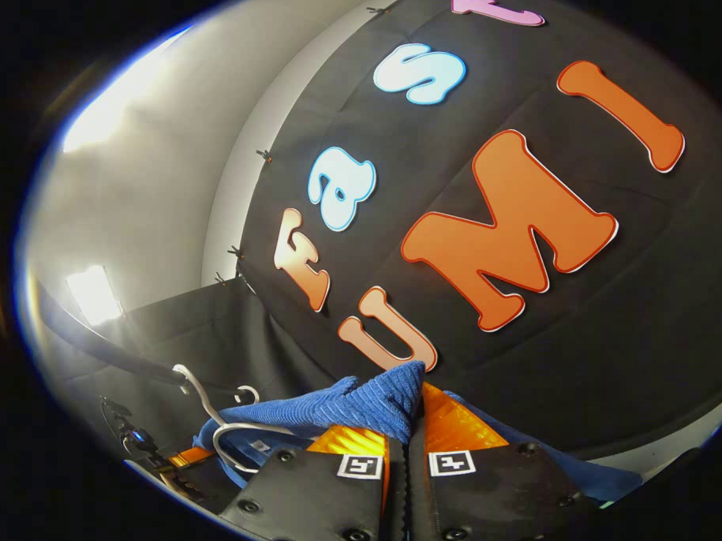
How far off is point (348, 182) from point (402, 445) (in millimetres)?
645

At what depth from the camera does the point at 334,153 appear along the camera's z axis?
2.094 feet

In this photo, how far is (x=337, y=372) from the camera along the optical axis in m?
0.87

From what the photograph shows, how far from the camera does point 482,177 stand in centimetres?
39.7

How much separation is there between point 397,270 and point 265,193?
69.3 cm

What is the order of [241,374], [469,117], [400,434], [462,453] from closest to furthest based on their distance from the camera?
[462,453] → [400,434] → [469,117] → [241,374]

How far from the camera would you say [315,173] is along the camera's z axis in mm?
709

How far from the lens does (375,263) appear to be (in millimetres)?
618

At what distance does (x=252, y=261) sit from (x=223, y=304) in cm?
26.4

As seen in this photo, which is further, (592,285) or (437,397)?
(592,285)

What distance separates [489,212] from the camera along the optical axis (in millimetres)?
408

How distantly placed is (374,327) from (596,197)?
0.63m

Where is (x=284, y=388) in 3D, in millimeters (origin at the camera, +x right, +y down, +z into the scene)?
(-304, 491, 824)

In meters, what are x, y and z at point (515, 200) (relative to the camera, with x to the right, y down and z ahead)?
(0.267, -0.143, 0.369)

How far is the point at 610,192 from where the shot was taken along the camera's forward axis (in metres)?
0.24

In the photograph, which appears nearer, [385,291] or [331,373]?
[385,291]

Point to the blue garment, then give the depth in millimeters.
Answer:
(359, 402), 103 millimeters

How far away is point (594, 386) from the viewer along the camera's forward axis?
340 mm
